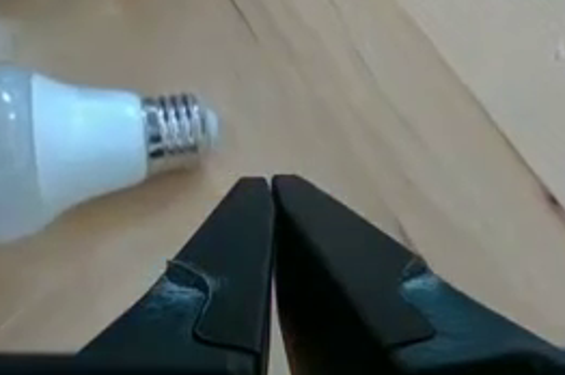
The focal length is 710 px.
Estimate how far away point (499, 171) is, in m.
0.229
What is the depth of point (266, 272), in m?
0.074
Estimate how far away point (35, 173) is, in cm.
21.0
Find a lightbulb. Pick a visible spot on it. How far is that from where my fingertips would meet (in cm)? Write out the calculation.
Where the fingertips would meet: pixel (292, 203), depth ≈ 10.9 cm
Lightbulb: pixel (22, 145), depth ≈ 21.0 cm
Forward = object depth - fingertip depth = 21.0 - 10.9 = 10.1 cm
Right of the fingertips ≈ -7.0 cm
Down from the fingertips ≈ 0.0 cm
Distance = √(forward² + right² + down²) = √(10.1² + (-7.0)² + 0.0²) = 12.3 cm
